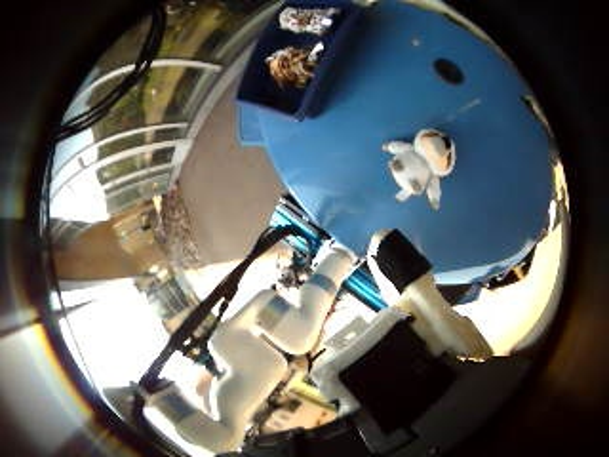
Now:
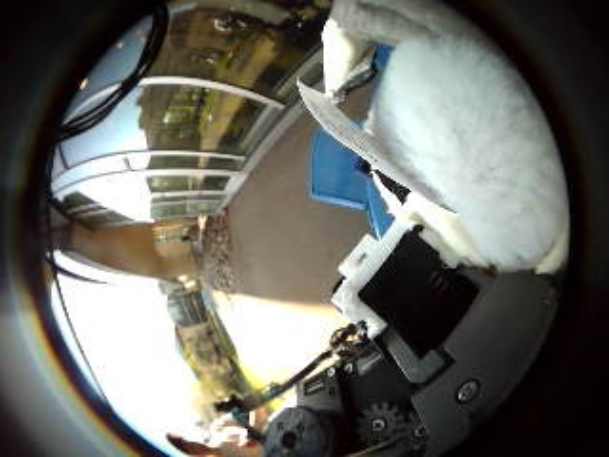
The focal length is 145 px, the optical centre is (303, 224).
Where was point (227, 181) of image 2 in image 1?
[173, 151]
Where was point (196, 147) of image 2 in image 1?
[141, 124]
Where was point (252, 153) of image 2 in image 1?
[193, 117]
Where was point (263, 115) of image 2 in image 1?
[202, 78]
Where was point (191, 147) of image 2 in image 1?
[136, 125]
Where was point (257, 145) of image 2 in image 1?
[198, 109]
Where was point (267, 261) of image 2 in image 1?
[224, 224]
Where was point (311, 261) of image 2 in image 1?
[261, 213]
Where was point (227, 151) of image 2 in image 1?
[171, 120]
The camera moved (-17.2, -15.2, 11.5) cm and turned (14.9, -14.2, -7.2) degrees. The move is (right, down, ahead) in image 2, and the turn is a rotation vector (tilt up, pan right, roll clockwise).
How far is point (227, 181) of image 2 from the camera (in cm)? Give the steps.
Match in image 1: (173, 151)
Lens distortion: too large to triangulate
Estimated depth ≈ 280.4 cm
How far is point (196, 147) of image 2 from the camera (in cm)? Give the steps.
Match in image 1: (141, 124)
Lens distortion: too large to triangulate
Estimated depth ≈ 162.1 cm
